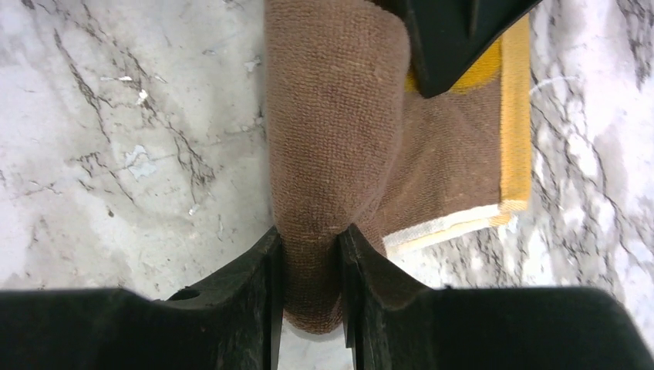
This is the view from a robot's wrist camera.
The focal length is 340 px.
Which way is the towel at (441, 194) from the fingertips, left or right, and how far, in cm? Count right as positive.
+6.3
Tell me whether the jaws would still fall short of the towel at (441, 194) once pushed 4 centimeters along their axis. (Y/N)
N
